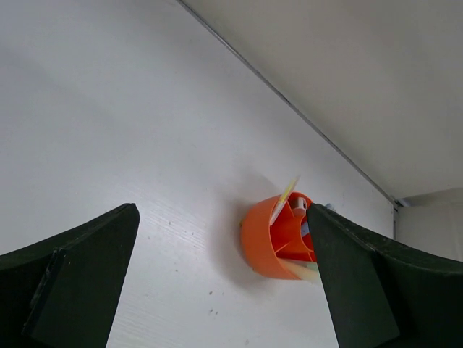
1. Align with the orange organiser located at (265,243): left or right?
right
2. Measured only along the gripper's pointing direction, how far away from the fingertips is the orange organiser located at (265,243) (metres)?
0.119
